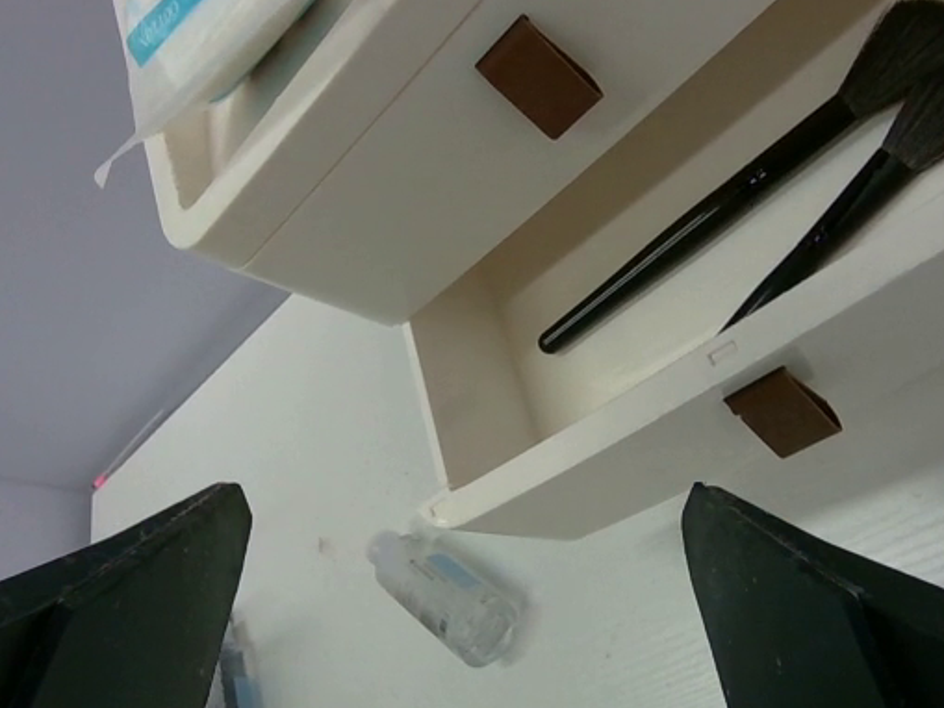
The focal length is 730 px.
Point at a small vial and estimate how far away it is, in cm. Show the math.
Position in the image: (444, 594)
Endpoints: (417, 620), (464, 567)
Size in pixels = √((464 − 417)² + (620 − 567)²) = 71 px
Physical size ≈ 4.1 cm
Depth = focal length × physical size / size in pixels = 730 × 4.1 / 71 = 42.2 cm
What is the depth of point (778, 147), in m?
0.270
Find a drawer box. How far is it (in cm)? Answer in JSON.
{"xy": [555, 445], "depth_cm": 24.4}
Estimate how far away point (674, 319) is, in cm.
29.7
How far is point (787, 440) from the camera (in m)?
0.226
